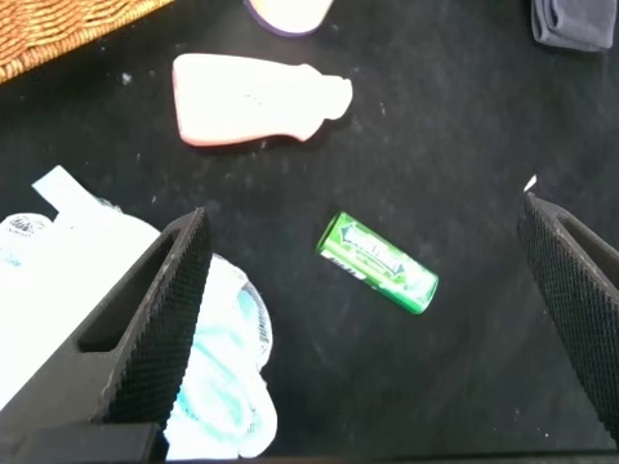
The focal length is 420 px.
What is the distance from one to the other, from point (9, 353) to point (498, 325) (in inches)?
11.29

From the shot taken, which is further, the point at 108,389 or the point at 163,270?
the point at 163,270

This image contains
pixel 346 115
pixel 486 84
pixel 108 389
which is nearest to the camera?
pixel 108 389

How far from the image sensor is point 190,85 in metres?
0.239

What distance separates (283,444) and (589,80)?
1.446ft

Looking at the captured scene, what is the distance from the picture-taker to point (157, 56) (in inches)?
10.52

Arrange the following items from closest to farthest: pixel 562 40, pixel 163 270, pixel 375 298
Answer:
pixel 163 270, pixel 375 298, pixel 562 40

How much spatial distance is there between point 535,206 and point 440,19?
311 mm

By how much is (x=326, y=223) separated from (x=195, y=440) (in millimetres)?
160

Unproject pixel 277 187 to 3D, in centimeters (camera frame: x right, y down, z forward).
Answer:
(-2.0, -2.9, 27.1)

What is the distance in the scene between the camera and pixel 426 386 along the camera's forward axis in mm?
268

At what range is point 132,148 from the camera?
24.9 centimetres

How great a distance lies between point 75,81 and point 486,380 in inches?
12.81

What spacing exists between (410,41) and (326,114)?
12.2 centimetres

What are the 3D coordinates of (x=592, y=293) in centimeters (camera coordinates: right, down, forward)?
(6.0, 1.3, 8.5)

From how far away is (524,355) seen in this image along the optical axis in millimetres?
300

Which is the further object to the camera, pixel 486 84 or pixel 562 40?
pixel 562 40

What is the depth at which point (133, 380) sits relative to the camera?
0.073 metres

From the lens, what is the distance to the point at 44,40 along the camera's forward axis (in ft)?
0.763

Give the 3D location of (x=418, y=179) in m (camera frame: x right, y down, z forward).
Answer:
(0.082, -0.039, 0.308)

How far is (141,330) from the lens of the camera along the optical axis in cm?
7.8

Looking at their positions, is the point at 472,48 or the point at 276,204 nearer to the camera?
the point at 276,204

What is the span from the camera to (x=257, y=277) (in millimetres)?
252
